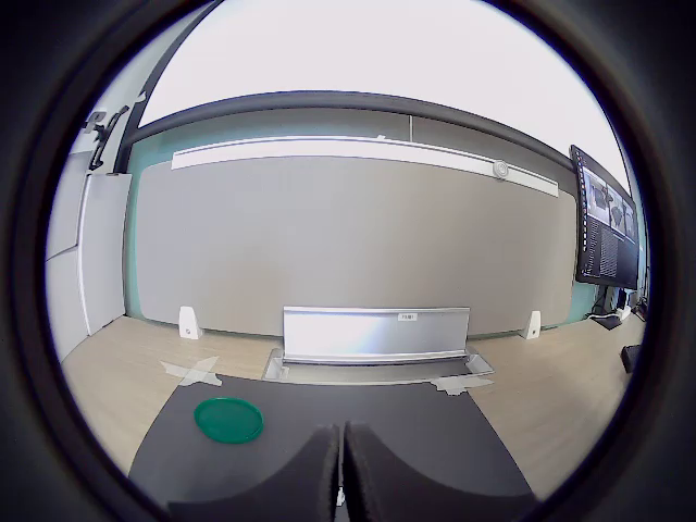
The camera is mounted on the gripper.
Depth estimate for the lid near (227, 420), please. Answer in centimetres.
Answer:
27 centimetres.
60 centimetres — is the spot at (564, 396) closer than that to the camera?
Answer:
Yes.
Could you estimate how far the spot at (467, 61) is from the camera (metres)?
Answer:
0.44 metres.
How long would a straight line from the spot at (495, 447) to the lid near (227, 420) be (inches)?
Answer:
12 inches.
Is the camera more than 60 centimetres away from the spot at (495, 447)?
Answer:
No.
